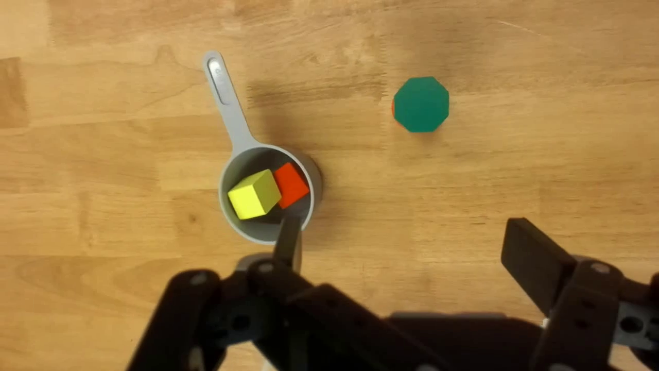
Question: Hey, how wide's the green octagonal block at (422, 96)? A rough figure will do. Don't use digits.
Answer: thirty-seven millimetres

Question: Where along the depth axis is the green octagonal block at (422, 96), counting from the camera? A rough figure will do. Don't use digits.
Answer: two hundred fifty-nine millimetres

Question: Estimate how far the green octagonal block at (422, 96) lies from the yellow block at (255, 196) in the physical scene. A rough figure will do. Don't use digits.
Answer: one hundred fifty-seven millimetres

Question: Camera-to-yellow block at (255, 196) range? A rough figure will do. Don't use digits.
Answer: three hundred twenty millimetres

